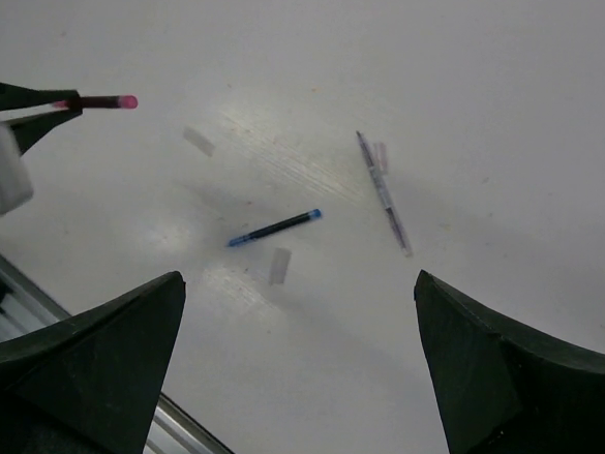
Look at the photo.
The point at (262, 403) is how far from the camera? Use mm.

That's 453 millimeters.

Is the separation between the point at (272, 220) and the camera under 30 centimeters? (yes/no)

No.

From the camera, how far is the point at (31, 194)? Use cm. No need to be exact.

Roughly 20 centimeters.

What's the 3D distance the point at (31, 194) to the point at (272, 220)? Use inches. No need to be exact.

About 11 inches apart.

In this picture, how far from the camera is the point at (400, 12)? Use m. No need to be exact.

About 0.45 meters.

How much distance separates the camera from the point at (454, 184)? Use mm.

Somewhere near 420 millimeters.

